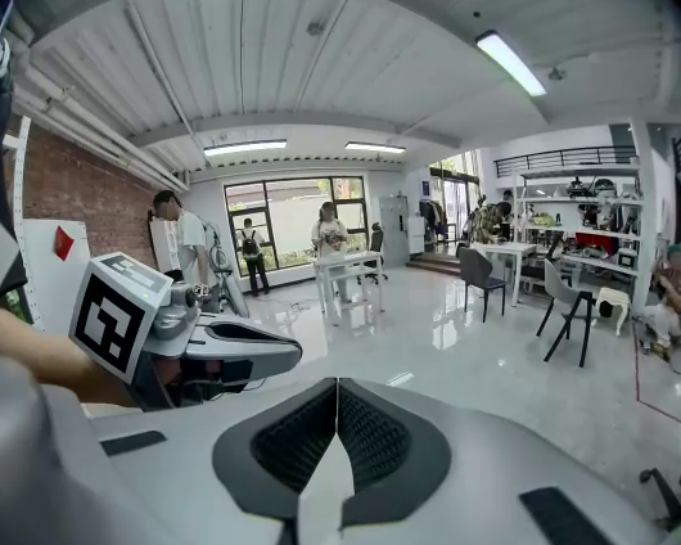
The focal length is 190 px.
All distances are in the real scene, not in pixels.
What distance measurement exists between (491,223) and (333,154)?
3.559m

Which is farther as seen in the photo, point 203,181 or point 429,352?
point 203,181

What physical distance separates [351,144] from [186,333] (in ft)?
11.427

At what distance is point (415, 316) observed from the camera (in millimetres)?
2272

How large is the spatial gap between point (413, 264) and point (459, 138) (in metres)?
3.143

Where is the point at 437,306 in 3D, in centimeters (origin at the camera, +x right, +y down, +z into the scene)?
(131.8, 45.0, 245.1)

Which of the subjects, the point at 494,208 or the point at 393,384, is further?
the point at 494,208

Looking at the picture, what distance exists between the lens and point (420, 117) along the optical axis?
262.4 cm

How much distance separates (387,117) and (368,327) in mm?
3203

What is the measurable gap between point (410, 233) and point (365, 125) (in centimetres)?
308.6

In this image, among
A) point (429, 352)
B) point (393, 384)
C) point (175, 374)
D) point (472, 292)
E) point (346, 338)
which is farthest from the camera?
point (472, 292)

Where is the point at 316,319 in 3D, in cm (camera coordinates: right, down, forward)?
(-32.5, 63.6, 258.1)

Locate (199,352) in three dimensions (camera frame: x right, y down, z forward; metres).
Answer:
(-0.105, 0.058, 0.119)

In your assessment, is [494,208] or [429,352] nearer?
[429,352]

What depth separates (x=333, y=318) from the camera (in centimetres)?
234.3

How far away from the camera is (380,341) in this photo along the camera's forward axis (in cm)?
186.5

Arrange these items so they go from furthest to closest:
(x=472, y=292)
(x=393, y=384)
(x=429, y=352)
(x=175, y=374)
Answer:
(x=472, y=292)
(x=429, y=352)
(x=393, y=384)
(x=175, y=374)

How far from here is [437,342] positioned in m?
1.673

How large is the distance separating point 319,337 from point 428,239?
4821mm

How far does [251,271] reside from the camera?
12.729ft

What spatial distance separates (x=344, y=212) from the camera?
201.24 inches

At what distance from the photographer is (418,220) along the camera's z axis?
5.074 metres

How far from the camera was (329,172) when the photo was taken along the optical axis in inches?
185.58
